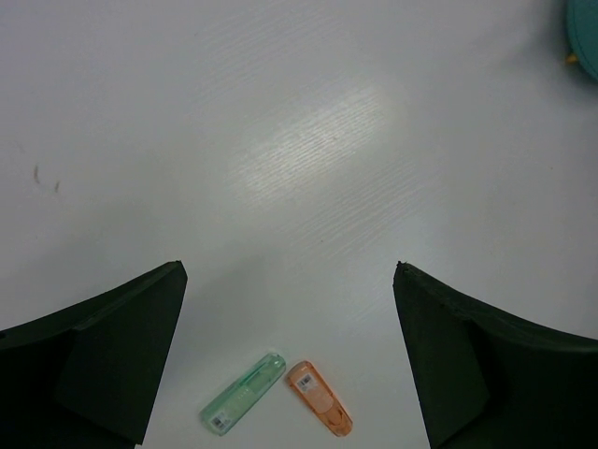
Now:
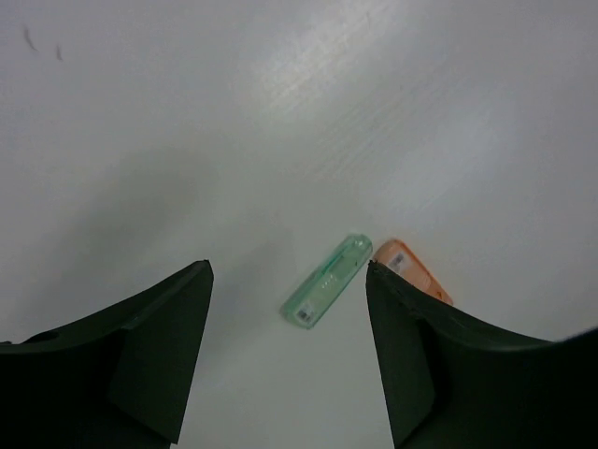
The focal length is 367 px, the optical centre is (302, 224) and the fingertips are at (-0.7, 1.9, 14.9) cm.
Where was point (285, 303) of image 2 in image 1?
[203, 409]
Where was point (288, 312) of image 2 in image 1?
[204, 418]
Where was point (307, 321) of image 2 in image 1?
[220, 428]
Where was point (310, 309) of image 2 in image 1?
[225, 417]
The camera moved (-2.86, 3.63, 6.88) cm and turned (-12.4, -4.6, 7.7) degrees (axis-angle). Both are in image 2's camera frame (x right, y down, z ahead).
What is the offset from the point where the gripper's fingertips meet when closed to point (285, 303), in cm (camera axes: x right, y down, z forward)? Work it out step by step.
Same point in image 1: (203, 409)
Lens distortion: small
Without the rotation = (203, 409) rotated by (12.4, 4.6, -7.7) degrees = (259, 324)
Shift in x = 259 - 285 = -26 px
Pixels from centre = 259 - 302 = -43 px
Depth = (focal length × move right - pixels from centre × move ahead) / shift = (367 × (-2.86) - (-43) × 6.88) / (-26) = (-1049.62 - (-295.84)) / (-26) = -753.78 / (-26) = 29.0 cm
Right of the camera = (x - centre x) × depth / focal length = (285 - 302) × 29.0 / 367 = -1.3 cm
Down from the camera = (y - centre y) × depth / focal length = (303 - 224) × 29.0 / 367 = 6.2 cm
Offset = (right, down, depth) - fingertips = (-1.3, 6.2, 29.0) - (-0.7, 1.9, 14.9) = (-0.6, 4.3, 14.1) cm
Between the fingers? no
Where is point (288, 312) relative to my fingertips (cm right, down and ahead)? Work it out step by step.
Same point in image 1: (204, 418)
Lens distortion: small
Without the rotation = (204, 418) rotated by (12.4, 4.6, -7.7) degrees = (261, 332)
Shift in x = 261 - 288 = -27 px
Pixels from centre = 261 - 302 = -41 px
Depth = (focal length × move right - pixels from centre × move ahead) / shift = (367 × (-2.86) - (-41) × 6.88) / (-27) = (-1049.62 - (-282.08)) / (-27) = -767.54 / (-27) = 28.4 cm
Right of the camera = (x - centre x) × depth / focal length = (288 - 302) × 28.4 / 367 = -1.1 cm
Down from the camera = (y - centre y) × depth / focal length = (312 - 224) × 28.4 / 367 = 6.8 cm
Offset = (right, down, depth) - fingertips = (-1.1, 6.8, 28.4) - (-0.7, 1.9, 14.9) = (-0.4, 4.9, 13.5) cm
Between the fingers? no
